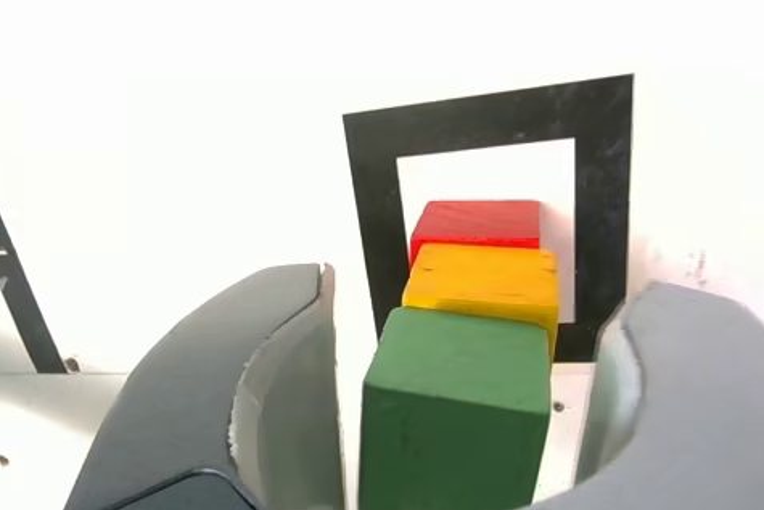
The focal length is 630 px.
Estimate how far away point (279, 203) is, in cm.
25.3
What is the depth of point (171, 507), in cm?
7.1
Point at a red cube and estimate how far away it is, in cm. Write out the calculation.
Location: (484, 224)
Edge pixels: (412, 232), (538, 232)
Size in pixels = 538 - 412 = 126 px
True size: about 3.9 cm
Distance from the camera = focal length * true size / size in pixels = 630 * 3.9 / 126 = 19.5 cm
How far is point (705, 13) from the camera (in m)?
0.186
